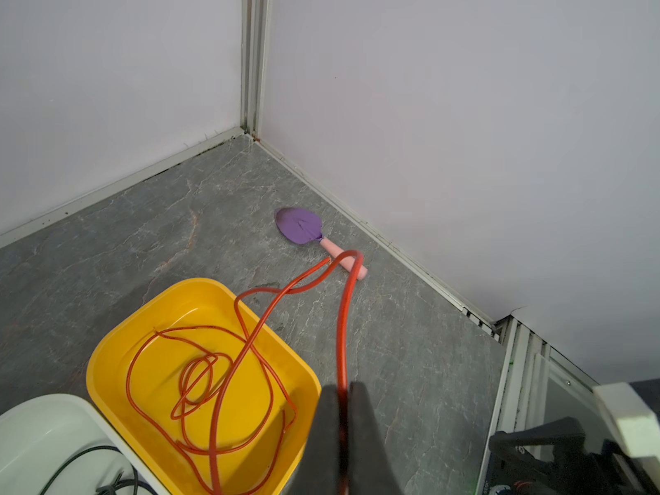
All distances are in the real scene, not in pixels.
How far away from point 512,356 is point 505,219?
25.1 centimetres

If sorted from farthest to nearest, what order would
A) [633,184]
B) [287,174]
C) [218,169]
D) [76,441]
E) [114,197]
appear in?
[287,174]
[218,169]
[114,197]
[633,184]
[76,441]

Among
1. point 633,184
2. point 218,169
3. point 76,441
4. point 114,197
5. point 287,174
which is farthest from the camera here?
point 287,174

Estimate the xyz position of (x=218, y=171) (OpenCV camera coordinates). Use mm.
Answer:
(-222, -144, 565)

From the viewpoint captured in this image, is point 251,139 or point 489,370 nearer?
point 489,370

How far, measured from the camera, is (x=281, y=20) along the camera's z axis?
1.653 ft

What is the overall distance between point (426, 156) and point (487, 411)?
415mm

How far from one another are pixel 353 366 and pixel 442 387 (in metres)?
0.155

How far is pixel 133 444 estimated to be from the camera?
0.898ft

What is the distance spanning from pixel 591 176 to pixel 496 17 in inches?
9.34

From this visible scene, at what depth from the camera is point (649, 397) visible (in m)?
0.172

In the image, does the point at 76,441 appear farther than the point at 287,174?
No

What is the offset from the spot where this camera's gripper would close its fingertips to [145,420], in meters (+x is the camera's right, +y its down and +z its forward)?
(-0.212, 0.136, 0.232)

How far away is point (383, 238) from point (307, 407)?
35.4cm

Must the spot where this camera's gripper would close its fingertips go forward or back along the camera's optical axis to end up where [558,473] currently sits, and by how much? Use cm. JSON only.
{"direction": "forward", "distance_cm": 15.3}

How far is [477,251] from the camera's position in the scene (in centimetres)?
52.6

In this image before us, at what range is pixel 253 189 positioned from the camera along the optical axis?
564mm

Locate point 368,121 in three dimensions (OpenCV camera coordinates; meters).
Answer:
(0.073, -0.218, 0.510)

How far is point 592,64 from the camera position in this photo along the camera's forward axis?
0.316 m

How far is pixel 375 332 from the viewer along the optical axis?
0.476m

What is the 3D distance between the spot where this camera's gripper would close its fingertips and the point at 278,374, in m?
0.332

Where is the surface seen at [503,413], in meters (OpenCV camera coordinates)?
(0.292, 0.261, 0.462)

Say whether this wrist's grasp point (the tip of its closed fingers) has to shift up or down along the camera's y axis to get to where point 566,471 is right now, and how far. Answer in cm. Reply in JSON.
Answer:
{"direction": "down", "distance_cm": 13.8}

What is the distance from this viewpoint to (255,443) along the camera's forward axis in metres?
0.351

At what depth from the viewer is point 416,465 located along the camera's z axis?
388 mm

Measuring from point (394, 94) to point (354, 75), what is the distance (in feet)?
0.262

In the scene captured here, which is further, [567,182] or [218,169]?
[218,169]
